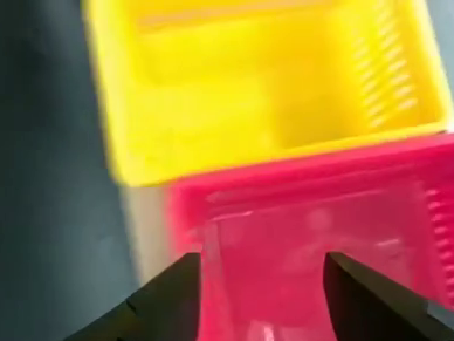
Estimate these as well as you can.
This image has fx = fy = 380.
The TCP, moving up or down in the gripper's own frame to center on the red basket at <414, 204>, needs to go 2.1 centimetres down.
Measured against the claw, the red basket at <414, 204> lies right.
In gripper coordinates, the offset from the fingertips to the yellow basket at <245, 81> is 0.6 centimetres to the left, 4.7 centimetres up and 16.2 centimetres forward.
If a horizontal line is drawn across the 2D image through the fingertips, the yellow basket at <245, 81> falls above it.
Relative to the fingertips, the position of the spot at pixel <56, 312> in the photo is lower.
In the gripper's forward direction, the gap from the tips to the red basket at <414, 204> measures 11.9 centimetres.
